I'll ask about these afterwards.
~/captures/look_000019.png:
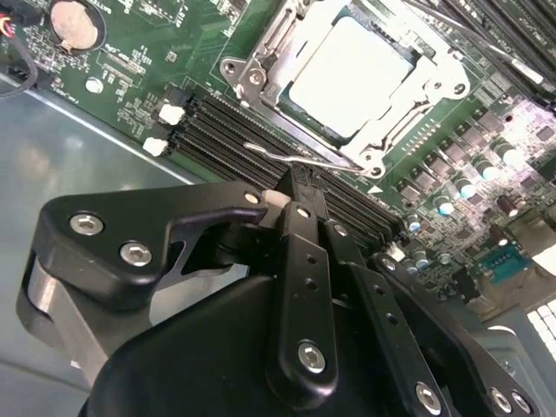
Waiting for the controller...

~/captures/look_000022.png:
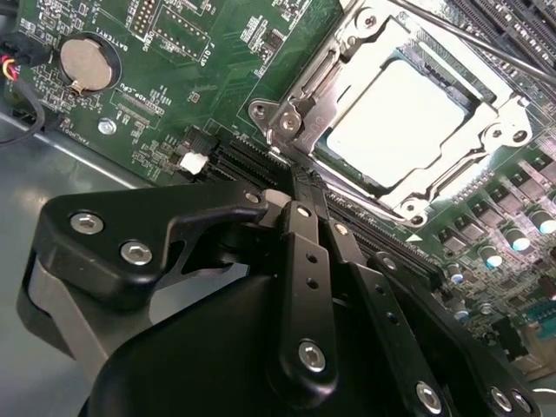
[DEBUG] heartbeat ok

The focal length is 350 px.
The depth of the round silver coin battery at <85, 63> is 13 cm.
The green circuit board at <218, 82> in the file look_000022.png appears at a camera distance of 14 cm.
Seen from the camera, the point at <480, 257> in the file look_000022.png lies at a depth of 18 cm.
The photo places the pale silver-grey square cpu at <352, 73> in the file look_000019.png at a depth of 15 cm.
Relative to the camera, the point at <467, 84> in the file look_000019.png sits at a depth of 16 cm.
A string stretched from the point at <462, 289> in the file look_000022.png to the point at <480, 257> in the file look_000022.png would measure 3 cm.
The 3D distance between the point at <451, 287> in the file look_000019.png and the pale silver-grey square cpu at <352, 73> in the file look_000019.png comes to 17 cm.
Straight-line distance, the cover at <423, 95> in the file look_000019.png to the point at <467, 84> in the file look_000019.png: 2 cm.
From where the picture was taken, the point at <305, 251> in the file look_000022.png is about 9 cm away.
